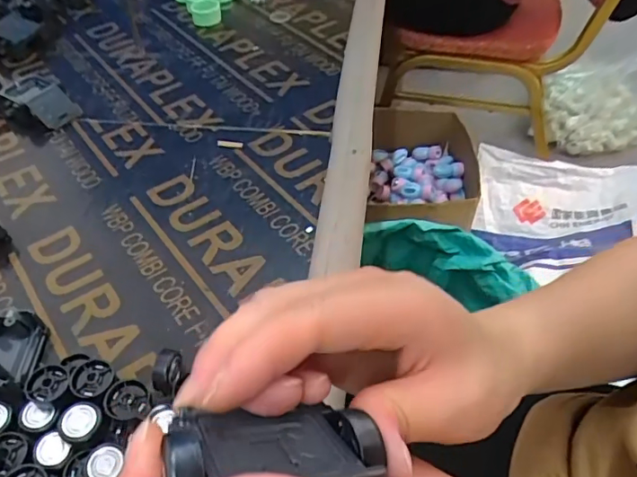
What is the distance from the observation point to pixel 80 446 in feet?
0.82

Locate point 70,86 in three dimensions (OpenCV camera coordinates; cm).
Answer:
(-25.2, -15.1, 51.4)

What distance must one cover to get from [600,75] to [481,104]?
24.33 inches

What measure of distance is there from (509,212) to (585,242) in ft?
0.60

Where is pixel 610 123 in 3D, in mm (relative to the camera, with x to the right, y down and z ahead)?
(840, -322, 1558)

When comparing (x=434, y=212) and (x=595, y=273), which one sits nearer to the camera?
(x=595, y=273)

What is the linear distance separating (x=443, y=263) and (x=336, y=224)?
1.555ft

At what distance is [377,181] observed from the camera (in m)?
1.23

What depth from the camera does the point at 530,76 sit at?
4.006 ft

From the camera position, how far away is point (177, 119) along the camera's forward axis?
472mm

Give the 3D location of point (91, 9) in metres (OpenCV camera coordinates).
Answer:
(-0.274, -0.271, 0.622)

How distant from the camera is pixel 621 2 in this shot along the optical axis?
1097 millimetres

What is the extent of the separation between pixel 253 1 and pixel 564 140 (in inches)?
48.95

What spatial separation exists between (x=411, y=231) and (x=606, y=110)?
118.2 cm

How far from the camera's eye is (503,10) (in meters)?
1.19

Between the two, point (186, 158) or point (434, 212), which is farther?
point (434, 212)

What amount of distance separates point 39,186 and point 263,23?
12.36 inches

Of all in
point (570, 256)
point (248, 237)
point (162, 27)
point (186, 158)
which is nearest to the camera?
point (248, 237)

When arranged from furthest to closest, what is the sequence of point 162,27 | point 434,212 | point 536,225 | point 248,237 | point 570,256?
point 536,225 → point 570,256 → point 434,212 → point 162,27 → point 248,237

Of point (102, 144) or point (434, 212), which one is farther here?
point (434, 212)

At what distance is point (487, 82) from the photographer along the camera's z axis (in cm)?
137.9

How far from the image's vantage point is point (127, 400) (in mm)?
264

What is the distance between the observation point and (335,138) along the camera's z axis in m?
0.45
